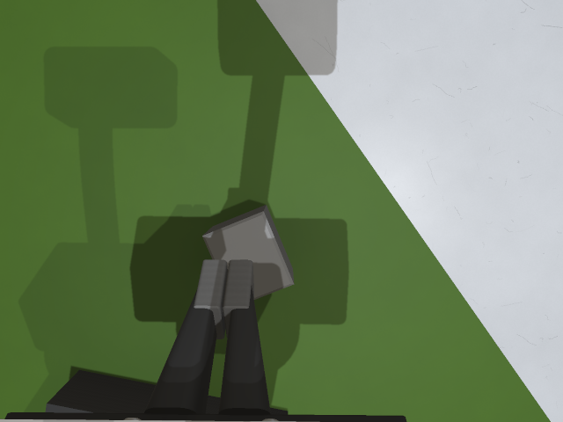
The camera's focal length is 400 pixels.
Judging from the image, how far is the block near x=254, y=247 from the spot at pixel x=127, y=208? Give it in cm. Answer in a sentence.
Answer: It's about 8.9 centimeters.
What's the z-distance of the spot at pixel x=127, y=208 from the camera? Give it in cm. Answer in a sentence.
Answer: It's 24.3 centimeters away.
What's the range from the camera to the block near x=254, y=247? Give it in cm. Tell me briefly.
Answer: Roughly 21.1 centimeters from the viewpoint.
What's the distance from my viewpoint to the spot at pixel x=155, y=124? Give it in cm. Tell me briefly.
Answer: Close to 23.7 centimeters.
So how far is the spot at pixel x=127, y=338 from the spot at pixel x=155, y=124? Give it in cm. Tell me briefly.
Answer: Straight line: 13.7 centimeters.
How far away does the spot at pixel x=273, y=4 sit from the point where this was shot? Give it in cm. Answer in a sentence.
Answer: The camera is 23.0 centimeters from the spot at pixel x=273, y=4.
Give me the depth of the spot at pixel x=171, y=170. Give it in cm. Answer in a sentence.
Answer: I'd estimate 24.0 centimeters.
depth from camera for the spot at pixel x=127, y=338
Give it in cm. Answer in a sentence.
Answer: It's about 25.4 centimeters away.
